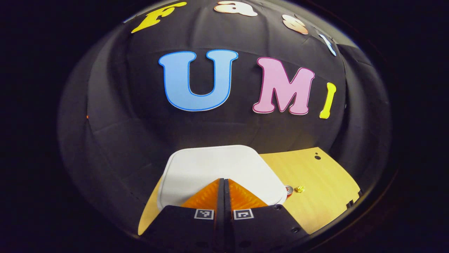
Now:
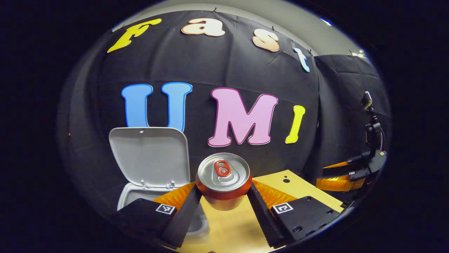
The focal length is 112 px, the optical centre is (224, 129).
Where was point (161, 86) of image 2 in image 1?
[206, 53]
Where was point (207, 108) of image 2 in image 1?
[251, 75]
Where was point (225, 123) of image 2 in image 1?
[270, 89]
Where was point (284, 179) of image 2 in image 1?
[315, 155]
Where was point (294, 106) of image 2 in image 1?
[327, 83]
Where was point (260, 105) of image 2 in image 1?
[300, 76]
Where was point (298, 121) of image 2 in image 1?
[331, 97]
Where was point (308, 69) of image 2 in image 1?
[334, 53]
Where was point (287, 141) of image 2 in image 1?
[321, 115]
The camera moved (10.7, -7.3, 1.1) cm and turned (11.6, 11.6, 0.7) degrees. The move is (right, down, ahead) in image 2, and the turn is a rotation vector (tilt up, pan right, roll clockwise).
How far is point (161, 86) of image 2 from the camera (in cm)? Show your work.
In image 1: (206, 53)
Lens distortion: too large to triangulate
Estimated depth ≈ 38.9 cm
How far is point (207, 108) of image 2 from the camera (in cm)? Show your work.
In image 1: (251, 75)
Lens distortion: too large to triangulate
Estimated depth ≈ 47.6 cm
